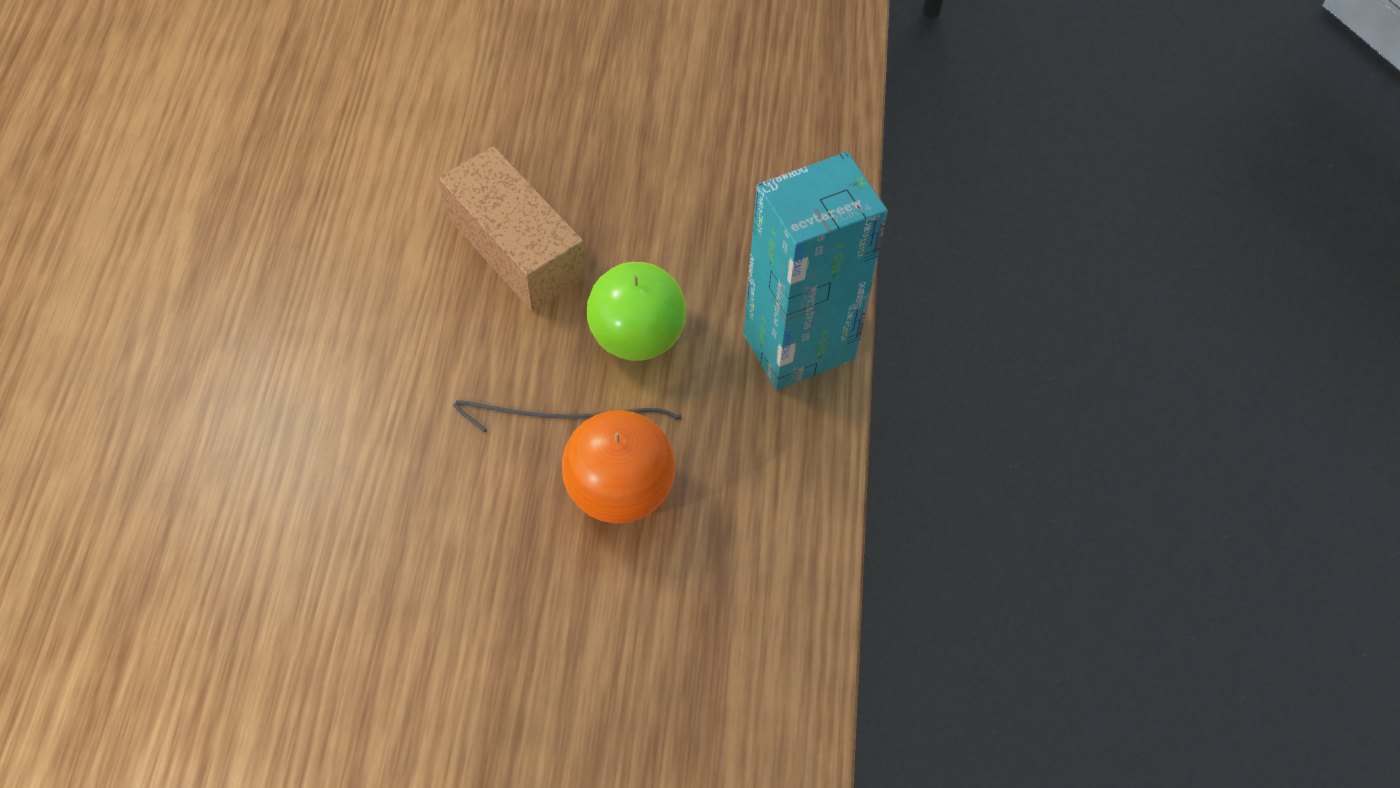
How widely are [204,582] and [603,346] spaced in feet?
1.137

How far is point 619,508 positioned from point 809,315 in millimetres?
203

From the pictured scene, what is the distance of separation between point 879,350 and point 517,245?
0.918 metres

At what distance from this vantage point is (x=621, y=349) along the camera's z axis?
3.725 ft

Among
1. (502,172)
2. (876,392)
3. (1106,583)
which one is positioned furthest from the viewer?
(876,392)

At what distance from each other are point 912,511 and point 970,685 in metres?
0.239

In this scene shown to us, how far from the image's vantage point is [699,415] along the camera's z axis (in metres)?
1.150

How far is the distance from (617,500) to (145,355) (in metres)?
0.419

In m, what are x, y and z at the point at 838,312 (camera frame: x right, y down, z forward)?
(0.105, -0.062, 1.104)

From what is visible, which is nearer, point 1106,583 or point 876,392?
point 1106,583

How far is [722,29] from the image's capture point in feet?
4.495

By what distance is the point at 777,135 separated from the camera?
1.304 metres

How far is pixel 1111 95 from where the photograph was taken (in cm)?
225.2

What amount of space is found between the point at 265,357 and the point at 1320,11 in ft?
6.229

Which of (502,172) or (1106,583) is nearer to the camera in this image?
(502,172)

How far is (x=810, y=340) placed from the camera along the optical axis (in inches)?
44.11

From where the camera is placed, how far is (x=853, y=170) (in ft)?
3.392

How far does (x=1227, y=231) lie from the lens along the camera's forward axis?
2.119m

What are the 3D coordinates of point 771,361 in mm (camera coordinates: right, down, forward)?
(56, -26, 1147)

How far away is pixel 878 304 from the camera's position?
2.036 meters

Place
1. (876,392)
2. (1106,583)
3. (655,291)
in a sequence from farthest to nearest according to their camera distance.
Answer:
(876,392) → (1106,583) → (655,291)

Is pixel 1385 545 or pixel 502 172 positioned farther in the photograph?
pixel 1385 545

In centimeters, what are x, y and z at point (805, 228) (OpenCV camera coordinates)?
(7.3, -11.5, 100.6)
